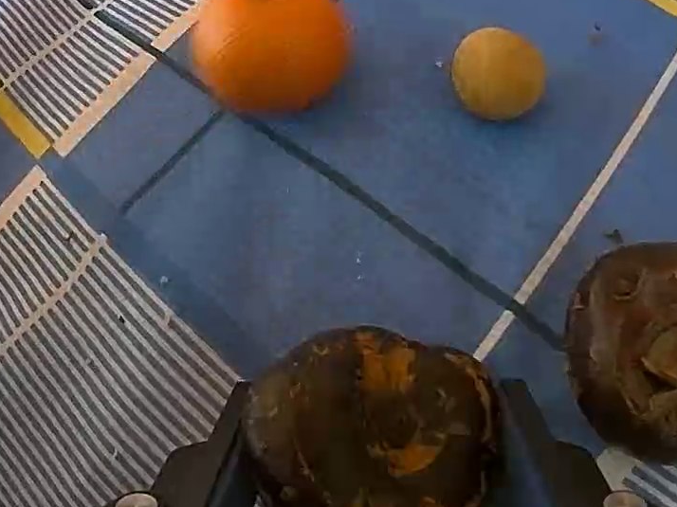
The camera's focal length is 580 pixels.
Query: If you cut out the small yellow fruit at (497,67) and the dark brown fruit at (371,431) and pasted them in a row keeping their left-to-right order, which would be leftmost, the small yellow fruit at (497,67) or the dark brown fruit at (371,431)?
Result: the dark brown fruit
Query: Which direction, right or left, in the image should the small yellow fruit at (497,67) be carried to place it onto the dark brown fruit at (371,431)?
Result: left
Query: If a lidar swept both from the same distance, which of the dark brown fruit at (371,431) or the small yellow fruit at (497,67) would it hit with fewer beams?
Result: the small yellow fruit
Query: After turning the picture upside down, would the dark brown fruit at (371,431) end up nearer the bottom edge than the small yellow fruit at (497,67)?
Result: no
Query: To crop the small yellow fruit at (497,67) out of the photo while keeping the dark brown fruit at (371,431), which edge should you trim from: bottom or top?
Result: top
